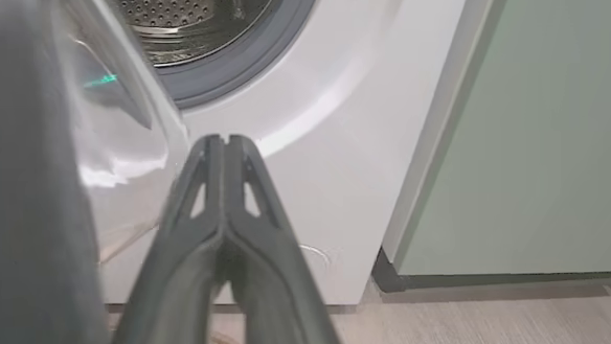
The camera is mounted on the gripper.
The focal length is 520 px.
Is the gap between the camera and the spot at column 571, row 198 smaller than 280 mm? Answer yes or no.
no

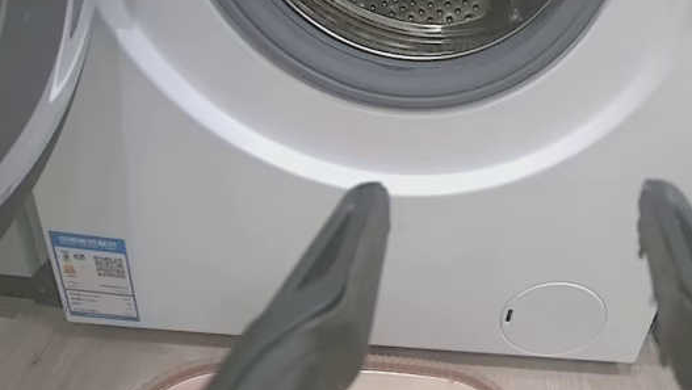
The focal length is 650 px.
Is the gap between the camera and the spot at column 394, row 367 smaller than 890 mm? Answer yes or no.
yes

